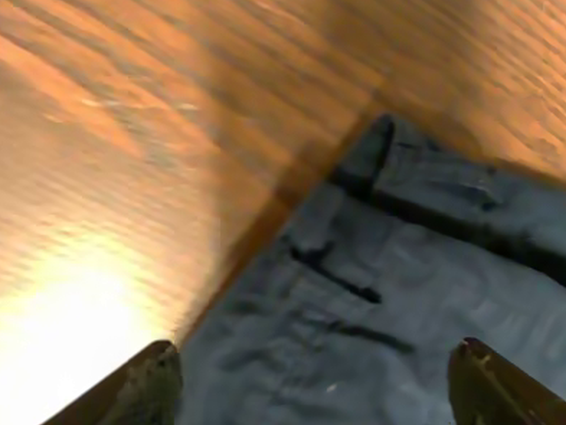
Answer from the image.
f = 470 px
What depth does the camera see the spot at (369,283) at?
I'd say 173 mm.

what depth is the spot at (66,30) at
Close to 158 mm.

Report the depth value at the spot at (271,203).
Its depth is about 175 mm.

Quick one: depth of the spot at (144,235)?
Looks like 170 mm.

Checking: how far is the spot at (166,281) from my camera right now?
173 mm.

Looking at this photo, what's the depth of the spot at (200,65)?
Looks like 166 mm.

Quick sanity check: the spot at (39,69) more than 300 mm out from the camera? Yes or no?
No.

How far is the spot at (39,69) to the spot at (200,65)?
I get 52 mm.

